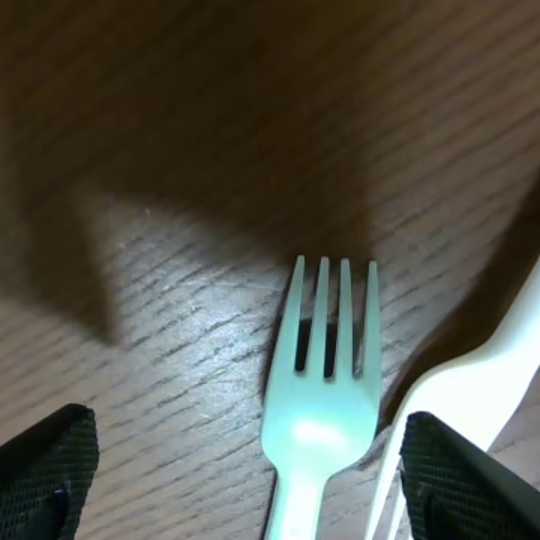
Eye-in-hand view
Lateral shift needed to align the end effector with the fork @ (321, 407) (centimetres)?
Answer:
1.6 cm to the right
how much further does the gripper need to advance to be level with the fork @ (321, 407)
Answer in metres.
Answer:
0.009 m
